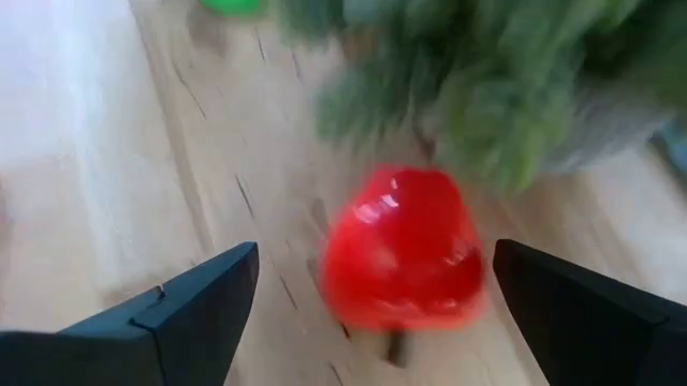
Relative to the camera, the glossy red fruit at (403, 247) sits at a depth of 98 mm.
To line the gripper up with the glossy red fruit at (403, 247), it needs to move 4 mm to the right.
